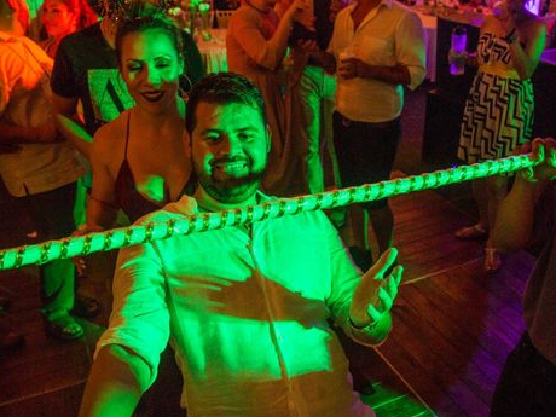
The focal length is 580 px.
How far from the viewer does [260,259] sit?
1.46m

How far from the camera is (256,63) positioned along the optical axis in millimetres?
3914

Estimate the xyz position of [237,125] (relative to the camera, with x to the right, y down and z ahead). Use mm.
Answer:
(-103, -212, 1461)

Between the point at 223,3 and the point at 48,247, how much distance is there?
7.55 meters

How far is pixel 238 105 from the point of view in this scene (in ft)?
4.81

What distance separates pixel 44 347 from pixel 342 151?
2.09 meters

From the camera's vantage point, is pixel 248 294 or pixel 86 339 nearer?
pixel 248 294

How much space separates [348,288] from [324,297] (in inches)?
2.7

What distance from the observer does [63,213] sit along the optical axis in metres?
3.01

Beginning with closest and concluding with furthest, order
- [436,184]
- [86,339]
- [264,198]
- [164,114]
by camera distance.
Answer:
1. [436,184]
2. [264,198]
3. [164,114]
4. [86,339]

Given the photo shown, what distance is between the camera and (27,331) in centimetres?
332

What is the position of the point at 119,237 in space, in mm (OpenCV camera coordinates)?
(-314, 57, 1132)

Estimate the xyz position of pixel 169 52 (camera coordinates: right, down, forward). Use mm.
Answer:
(-359, -518, 1901)

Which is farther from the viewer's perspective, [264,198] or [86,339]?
[86,339]

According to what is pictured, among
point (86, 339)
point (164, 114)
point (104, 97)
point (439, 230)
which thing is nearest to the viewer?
point (164, 114)

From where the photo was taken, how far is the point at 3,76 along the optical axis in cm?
271

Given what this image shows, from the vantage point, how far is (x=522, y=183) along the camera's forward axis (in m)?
1.68

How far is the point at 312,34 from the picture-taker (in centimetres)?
399

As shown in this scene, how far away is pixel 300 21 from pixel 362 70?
0.95m

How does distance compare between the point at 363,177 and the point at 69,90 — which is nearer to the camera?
the point at 69,90

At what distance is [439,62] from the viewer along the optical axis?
22.8 ft

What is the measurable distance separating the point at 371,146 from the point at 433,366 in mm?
1266

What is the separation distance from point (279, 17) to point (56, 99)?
209 centimetres
